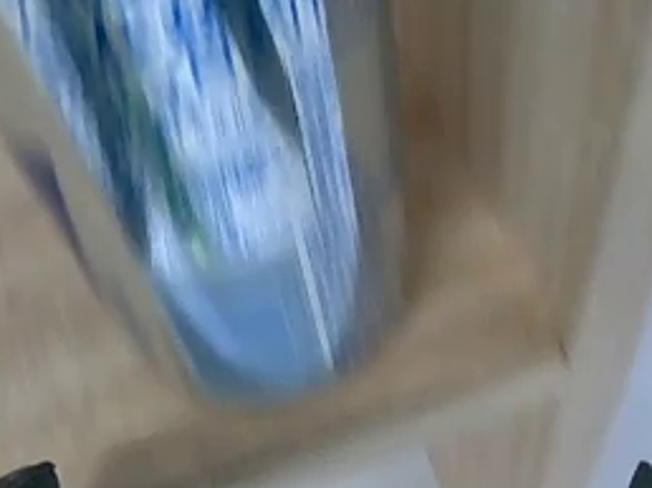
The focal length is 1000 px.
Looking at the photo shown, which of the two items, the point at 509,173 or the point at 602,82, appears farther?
the point at 509,173

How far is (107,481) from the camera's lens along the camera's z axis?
162 mm

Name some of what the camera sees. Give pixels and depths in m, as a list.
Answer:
- table [607,203]: 0.133 m

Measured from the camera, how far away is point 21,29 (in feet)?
0.32

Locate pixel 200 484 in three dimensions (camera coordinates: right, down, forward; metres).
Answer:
(-0.021, 0.039, 0.161)

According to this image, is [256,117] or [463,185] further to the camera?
[463,185]

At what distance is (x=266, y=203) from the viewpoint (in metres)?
0.12

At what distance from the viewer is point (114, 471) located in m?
0.16

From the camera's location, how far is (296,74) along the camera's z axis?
0.11 m

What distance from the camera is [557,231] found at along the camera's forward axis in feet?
0.50

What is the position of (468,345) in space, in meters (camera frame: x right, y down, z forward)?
(0.024, 0.017, 0.168)

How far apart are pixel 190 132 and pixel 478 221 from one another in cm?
8.2

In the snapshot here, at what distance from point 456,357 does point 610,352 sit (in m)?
0.03

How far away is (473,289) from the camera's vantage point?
173mm

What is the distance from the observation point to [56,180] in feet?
0.40

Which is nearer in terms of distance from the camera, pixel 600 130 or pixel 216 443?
pixel 600 130

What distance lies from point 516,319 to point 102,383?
0.238 feet

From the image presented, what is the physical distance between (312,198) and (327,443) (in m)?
0.05
